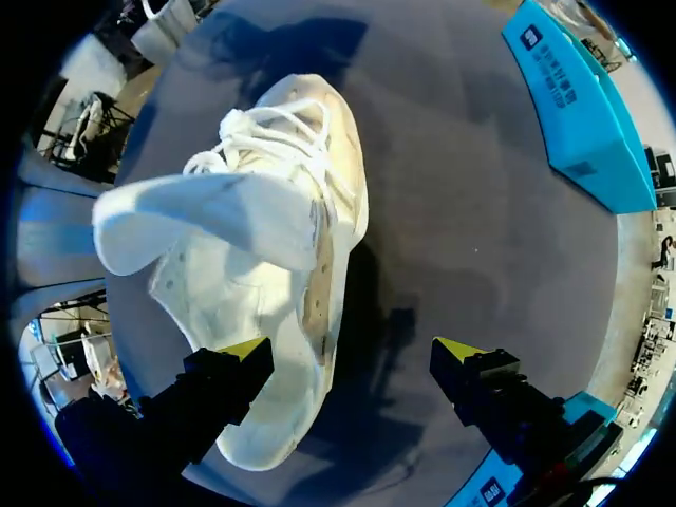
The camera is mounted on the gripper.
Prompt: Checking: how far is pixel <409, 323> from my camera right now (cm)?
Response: About 19.7 cm from the camera.

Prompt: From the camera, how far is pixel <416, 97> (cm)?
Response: Looks like 19.1 cm.

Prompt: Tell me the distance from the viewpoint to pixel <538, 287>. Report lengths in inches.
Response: Looks like 8.0 in.

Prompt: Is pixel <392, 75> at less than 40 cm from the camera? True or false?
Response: true

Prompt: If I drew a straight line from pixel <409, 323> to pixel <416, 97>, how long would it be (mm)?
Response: I'd say 240 mm.

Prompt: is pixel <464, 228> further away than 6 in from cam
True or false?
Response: true

